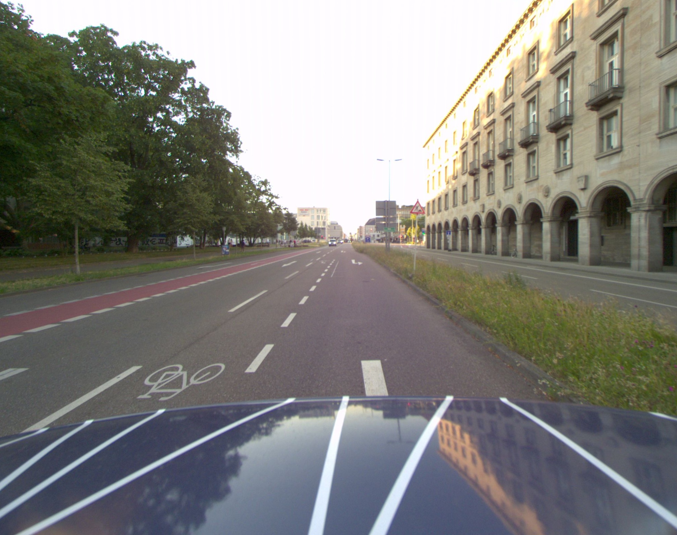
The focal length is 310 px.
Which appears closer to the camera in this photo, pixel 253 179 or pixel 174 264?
pixel 174 264

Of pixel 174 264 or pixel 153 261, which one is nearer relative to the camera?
pixel 174 264

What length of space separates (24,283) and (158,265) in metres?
8.13

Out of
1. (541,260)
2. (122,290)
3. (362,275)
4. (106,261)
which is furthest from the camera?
(541,260)

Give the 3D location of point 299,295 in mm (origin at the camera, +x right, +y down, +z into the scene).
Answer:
(-1190, 824, 9490)

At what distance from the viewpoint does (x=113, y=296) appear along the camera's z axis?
408 inches

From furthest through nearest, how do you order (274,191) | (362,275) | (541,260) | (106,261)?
(274,191) > (541,260) > (106,261) > (362,275)

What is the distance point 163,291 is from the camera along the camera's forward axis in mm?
11191

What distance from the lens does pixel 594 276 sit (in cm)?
1527

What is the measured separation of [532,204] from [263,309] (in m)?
24.9

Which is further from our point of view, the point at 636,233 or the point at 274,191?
the point at 274,191

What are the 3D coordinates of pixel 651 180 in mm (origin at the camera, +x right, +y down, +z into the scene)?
(15169, -4204, 14213)

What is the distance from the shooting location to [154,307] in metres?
8.41

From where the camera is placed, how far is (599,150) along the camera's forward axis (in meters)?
17.1

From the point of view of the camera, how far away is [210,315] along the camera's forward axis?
291 inches

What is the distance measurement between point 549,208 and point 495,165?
996cm

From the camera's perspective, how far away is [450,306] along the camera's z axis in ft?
20.3

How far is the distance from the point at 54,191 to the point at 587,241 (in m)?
28.0

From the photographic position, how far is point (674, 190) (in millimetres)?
16425

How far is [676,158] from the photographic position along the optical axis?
12989mm

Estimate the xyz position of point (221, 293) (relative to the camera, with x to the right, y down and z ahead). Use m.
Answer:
(-3.85, 0.84, 10.27)

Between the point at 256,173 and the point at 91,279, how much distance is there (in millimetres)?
51913

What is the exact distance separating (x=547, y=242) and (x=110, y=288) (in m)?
26.6
